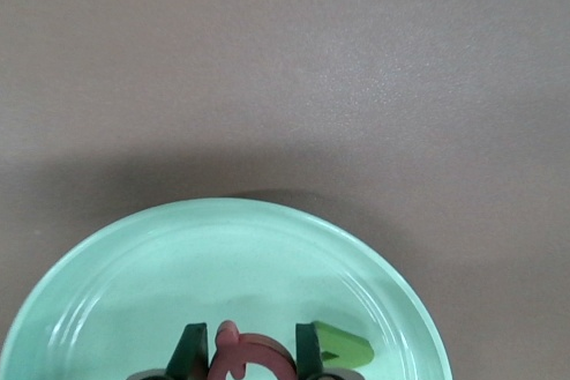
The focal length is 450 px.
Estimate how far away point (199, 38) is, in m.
0.200
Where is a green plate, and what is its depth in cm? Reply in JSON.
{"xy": [268, 267], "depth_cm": 20.6}
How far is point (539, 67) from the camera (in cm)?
20.0
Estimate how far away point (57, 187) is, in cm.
20.8
